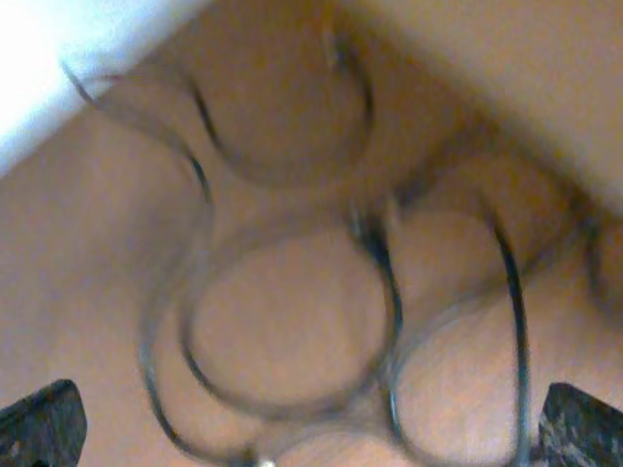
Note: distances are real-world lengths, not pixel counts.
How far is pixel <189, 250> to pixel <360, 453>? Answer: 0.212 m
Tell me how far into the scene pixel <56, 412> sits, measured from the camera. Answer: 0.085 m
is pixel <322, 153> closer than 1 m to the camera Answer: Yep
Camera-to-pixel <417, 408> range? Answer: 0.341 m
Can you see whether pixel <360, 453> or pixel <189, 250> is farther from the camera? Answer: Pixel <189, 250>
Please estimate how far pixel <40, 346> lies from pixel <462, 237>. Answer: 0.367 m
